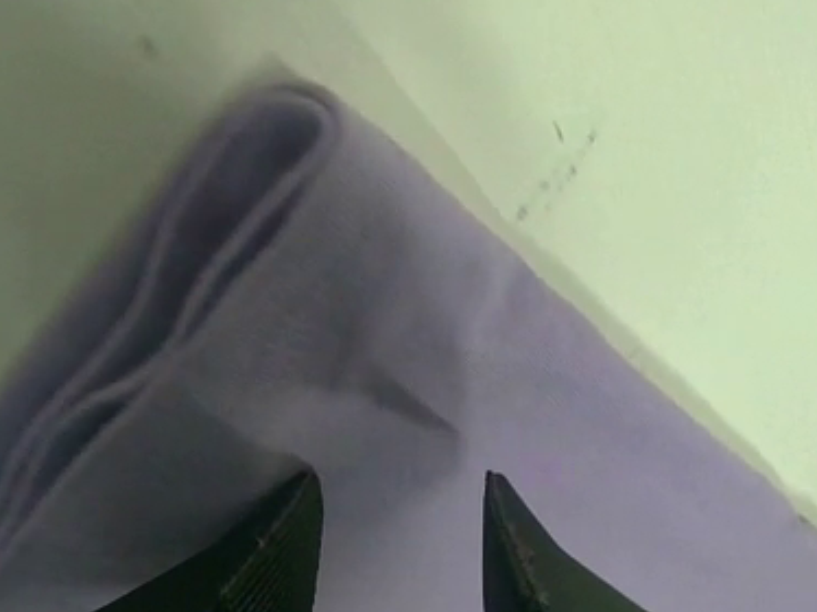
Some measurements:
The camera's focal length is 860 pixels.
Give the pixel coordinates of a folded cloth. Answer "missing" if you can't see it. 387,328
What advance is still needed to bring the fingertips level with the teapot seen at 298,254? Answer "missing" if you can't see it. missing
